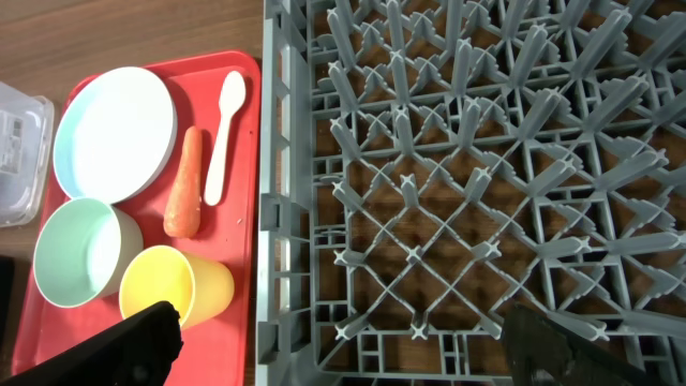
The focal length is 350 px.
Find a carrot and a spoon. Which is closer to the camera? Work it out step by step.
Carrot: pixel (182, 212), depth ≈ 36.7 cm
Spoon: pixel (232, 97), depth ≈ 40.7 cm
Compare the depths: 36.7 < 40.7
Answer: carrot
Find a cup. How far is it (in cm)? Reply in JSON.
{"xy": [89, 245], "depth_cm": 41.7}
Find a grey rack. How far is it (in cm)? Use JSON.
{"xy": [553, 94], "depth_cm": 25.4}
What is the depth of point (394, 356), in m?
0.304
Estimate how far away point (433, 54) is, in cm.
36.1
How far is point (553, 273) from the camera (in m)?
0.287
